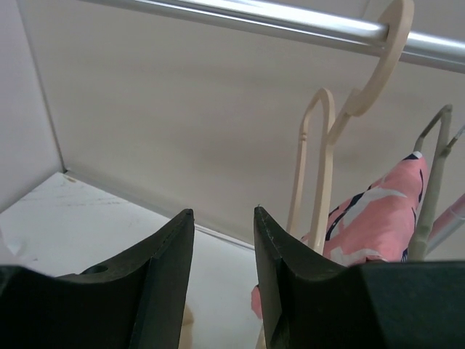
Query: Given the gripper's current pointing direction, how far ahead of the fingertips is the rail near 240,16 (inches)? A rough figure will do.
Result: 5 inches
